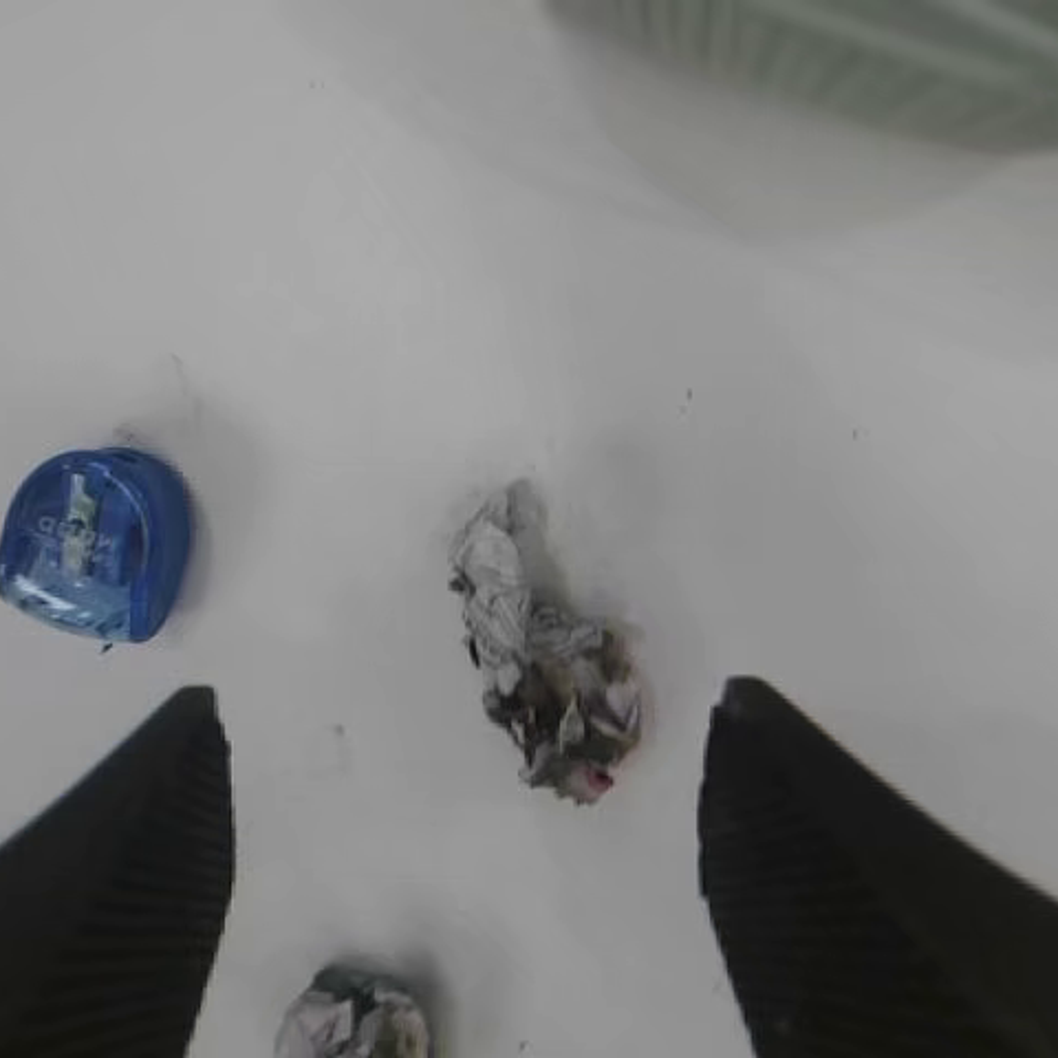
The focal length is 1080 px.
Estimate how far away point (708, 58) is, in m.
0.216
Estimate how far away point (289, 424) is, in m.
0.241
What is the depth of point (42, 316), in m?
0.248
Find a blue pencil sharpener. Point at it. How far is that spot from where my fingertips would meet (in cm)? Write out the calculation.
Where the fingertips would meet: at (459, 713), depth: about 12.1 cm
Blue pencil sharpener: at (95, 541), depth: about 22.9 cm
Forward = object depth - fingertip depth = 22.9 - 12.1 = 10.8 cm
Right of the fingertips: about -7.8 cm
Down from the fingertips: about -1.4 cm
Straight-line distance = sqrt(forward^2 + right^2 + down^2) = sqrt(10.8^2 + (-7.8)^2 + (-1.4)^2) = 13.4 cm
